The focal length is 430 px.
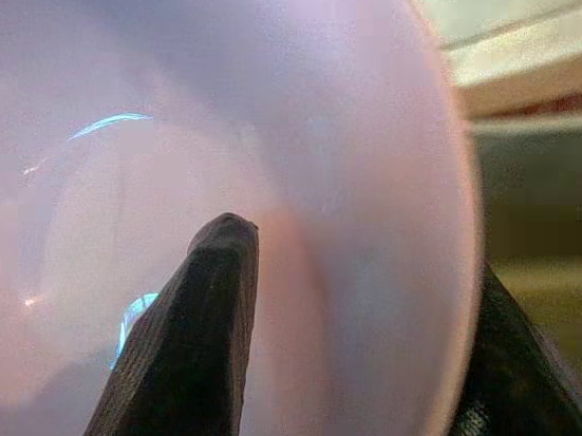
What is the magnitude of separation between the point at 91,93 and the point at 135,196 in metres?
0.031

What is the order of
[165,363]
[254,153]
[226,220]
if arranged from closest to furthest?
1. [165,363]
2. [226,220]
3. [254,153]

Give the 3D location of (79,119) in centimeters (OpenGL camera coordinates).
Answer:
(-6.0, 2.8, -12.0)

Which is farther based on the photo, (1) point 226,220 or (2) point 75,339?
(2) point 75,339

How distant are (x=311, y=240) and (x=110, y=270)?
0.192 ft

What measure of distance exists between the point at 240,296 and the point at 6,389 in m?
0.088

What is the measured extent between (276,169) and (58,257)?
0.226 feet

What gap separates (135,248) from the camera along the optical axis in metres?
0.118

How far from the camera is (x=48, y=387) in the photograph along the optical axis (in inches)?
4.61

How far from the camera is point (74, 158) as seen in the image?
12.2cm

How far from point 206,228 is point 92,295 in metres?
0.055

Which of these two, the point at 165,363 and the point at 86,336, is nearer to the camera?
the point at 165,363

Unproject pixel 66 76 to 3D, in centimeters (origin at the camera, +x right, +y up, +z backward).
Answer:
(-6.1, 3.9, -11.3)

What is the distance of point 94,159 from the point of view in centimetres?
12.1

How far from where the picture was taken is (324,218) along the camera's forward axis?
0.097 metres

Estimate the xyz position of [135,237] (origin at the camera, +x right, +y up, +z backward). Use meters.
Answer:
(-0.043, -0.005, -0.118)

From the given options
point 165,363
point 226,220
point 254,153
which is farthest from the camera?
point 254,153

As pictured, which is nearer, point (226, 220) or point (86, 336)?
point (226, 220)

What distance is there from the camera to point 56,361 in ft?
0.390

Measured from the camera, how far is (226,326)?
65 millimetres

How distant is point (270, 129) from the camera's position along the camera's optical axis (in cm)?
10.1

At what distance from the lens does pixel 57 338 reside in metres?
0.120

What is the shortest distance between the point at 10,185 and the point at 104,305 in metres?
0.045
